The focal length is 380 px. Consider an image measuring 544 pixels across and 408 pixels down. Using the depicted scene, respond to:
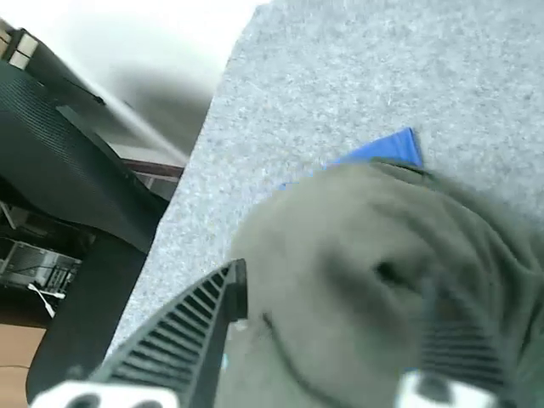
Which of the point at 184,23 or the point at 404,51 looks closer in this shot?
the point at 404,51

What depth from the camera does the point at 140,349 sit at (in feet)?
0.289

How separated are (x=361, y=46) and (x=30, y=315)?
139.9 centimetres

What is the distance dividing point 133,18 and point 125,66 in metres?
0.179

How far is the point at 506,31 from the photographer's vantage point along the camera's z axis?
0.332m

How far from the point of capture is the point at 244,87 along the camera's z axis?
17.74 inches

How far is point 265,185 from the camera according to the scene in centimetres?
38.9

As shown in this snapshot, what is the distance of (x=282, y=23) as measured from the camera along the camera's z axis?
46.0 cm

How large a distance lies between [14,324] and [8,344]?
6.8cm

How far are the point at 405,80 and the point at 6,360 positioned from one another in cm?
138.7

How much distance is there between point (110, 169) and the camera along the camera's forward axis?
508mm

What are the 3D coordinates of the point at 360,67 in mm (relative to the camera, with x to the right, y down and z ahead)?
(90, -138, 387)

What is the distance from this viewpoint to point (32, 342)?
126.4cm

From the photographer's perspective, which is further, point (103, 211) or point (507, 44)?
point (103, 211)

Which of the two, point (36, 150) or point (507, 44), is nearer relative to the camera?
point (507, 44)

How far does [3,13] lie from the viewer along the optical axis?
75.4 cm

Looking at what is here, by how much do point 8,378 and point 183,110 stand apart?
3.297ft

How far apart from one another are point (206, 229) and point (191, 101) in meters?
0.536

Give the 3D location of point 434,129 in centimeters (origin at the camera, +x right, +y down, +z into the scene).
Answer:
(14.0, -6.4, 33.0)

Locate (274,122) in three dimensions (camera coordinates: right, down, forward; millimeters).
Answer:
(3, -88, 412)

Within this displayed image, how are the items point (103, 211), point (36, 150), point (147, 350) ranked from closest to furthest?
point (147, 350) < point (36, 150) < point (103, 211)

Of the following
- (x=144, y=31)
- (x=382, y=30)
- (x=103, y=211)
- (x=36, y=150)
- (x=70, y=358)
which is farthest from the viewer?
(x=70, y=358)

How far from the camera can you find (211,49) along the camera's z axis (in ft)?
2.148
